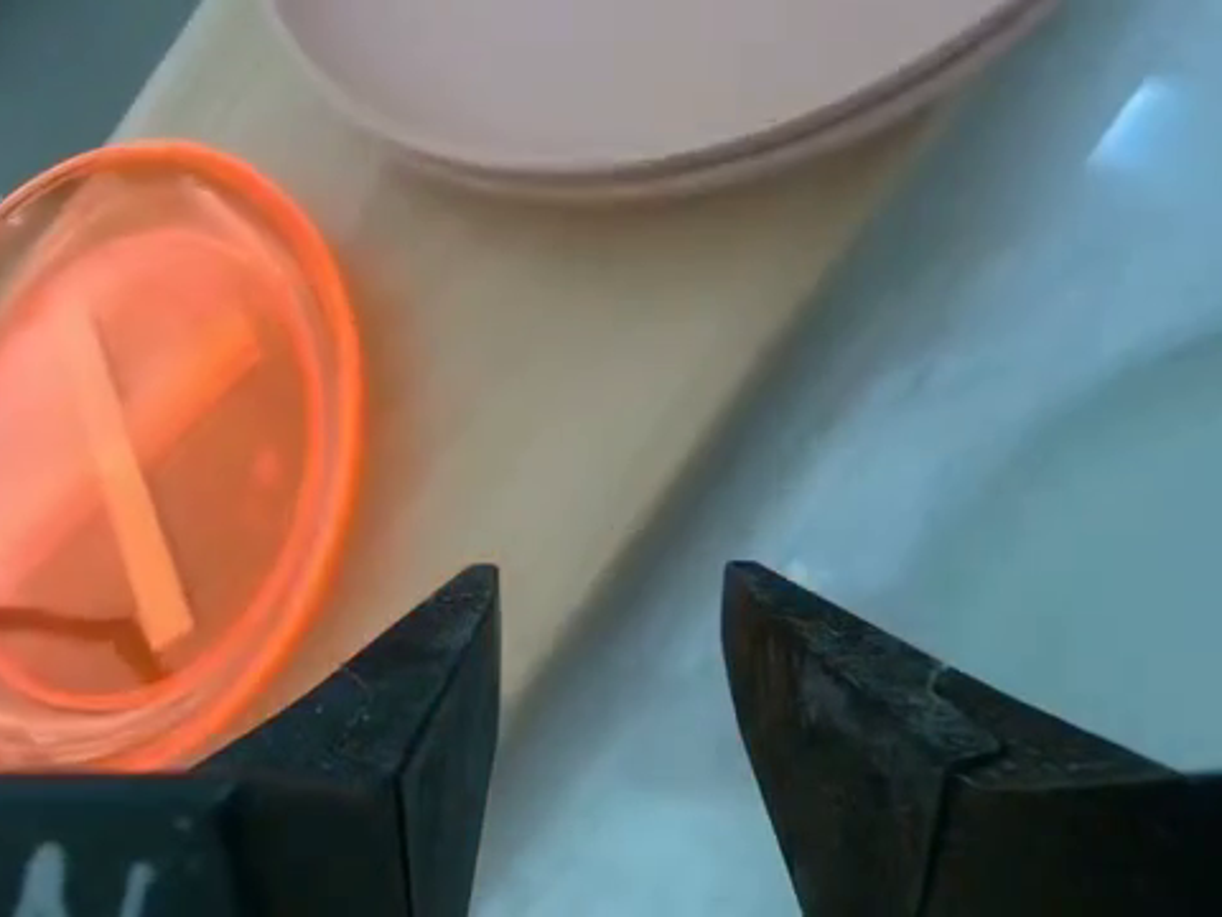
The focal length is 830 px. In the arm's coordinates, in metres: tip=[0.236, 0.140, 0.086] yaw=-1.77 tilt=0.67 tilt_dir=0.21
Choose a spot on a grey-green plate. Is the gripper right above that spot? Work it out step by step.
Grey-green plate: at (1169, 485)
Going straight down, the gripper lands at: (679, 635)
Error right in the picture ≈ 0.095 m
Error up in the picture ≈ 0.028 m
Picture right, in the arm's axes = (cos(yaw), sin(yaw)) = (cos(-1.77), sin(-1.77)) = (-0.198, -0.980)
Picture up, in the arm's axes = (-sin(yaw), cos(yaw)) = (0.980, -0.198)
Move = error right × picture right + error up × picture up = 0.095 × (-0.198, -0.980) + 0.028 × (0.980, -0.198) = (0.009, -0.099) m
Goal = tip + move = (0.236, 0.140) + (0.009, -0.099) = (0.245, 0.041) m
Distance to move = √(0.009² + (-0.099)²) = 0.099 m
Lined up (within 0.02 m)? 0.099 ≥ 0.02, so no
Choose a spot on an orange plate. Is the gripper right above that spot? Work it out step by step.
Orange plate: at (100, 497)
Going straight down, the gripper lands at: (679, 635)
Error right in the picture ≈ -0.149 m
Error up in the picture ≈ 0.038 m
Picture right, in the arm's axes = (cos(yaw), sin(yaw)) = (cos(-1.77), sin(-1.77)) = (-0.198, -0.980)
Picture up, in the arm's axes = (-sin(yaw), cos(yaw)) = (0.980, -0.198)
Move = error right × picture right + error up × picture up = -0.149 × (-0.198, -0.980) + 0.038 × (0.980, -0.198) = (0.067, 0.138) m
Goal = tip + move = (0.236, 0.140) + (0.067, 0.138) = (0.303, 0.278) m
Distance to move = √(0.067² + 0.138²) = 0.153 m
Lined up (within 0.02 m)? 0.153 ≥ 0.02, so no
